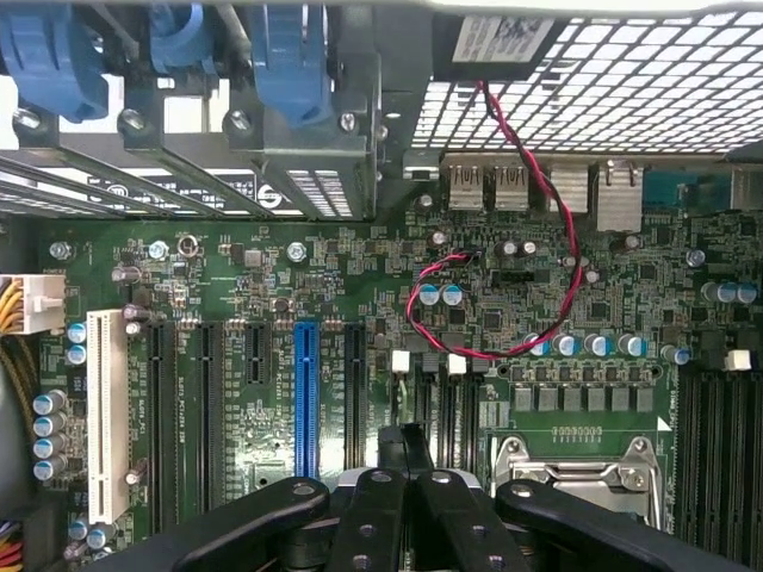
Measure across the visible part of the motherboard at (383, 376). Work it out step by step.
True size ≈ 27.0 cm
Opposite edges: (67, 393), (723, 358)
Size in the image = √((723 − 67)² + (393 − 358)²) = 657 px
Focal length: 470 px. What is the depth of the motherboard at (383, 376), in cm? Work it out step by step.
Depth = focal length × true size / size in the image = 470 × 27.0 / 657 = 19.3 cm
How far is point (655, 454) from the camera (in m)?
0.202
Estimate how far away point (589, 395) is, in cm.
19.5
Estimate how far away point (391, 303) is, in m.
0.200
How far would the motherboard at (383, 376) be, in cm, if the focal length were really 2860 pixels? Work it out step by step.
Depth = focal length × true size / size in the image = 2860 × 27.0 / 657 = 117.5 cm
